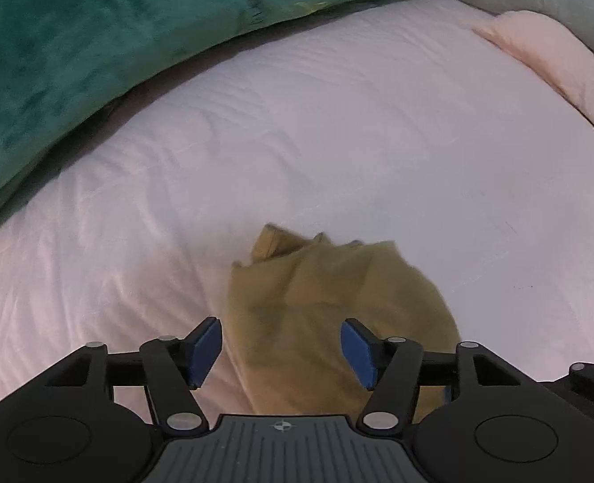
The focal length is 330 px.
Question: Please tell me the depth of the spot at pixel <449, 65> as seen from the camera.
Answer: roughly 39.7 cm

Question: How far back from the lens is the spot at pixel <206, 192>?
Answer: roughly 28.8 cm

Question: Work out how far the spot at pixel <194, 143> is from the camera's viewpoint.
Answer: roughly 32.2 cm

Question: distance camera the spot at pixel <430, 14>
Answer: roughly 49.3 cm

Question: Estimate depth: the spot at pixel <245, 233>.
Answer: roughly 26.6 cm

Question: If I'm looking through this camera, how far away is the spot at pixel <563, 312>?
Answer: roughly 21.9 cm

